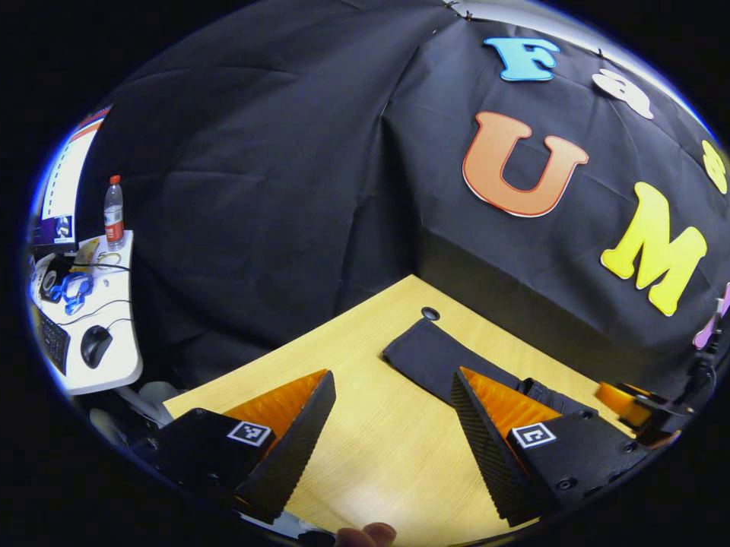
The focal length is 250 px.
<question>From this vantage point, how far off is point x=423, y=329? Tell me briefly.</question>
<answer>49.9 cm.</answer>
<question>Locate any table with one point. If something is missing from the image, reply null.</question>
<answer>x=430, y=313</answer>
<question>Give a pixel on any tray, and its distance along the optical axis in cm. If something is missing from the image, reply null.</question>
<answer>null</answer>
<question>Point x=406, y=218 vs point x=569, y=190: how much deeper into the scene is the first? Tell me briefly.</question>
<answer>Just about 30.5 cm.</answer>
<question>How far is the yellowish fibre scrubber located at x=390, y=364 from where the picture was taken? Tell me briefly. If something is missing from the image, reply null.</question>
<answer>null</answer>
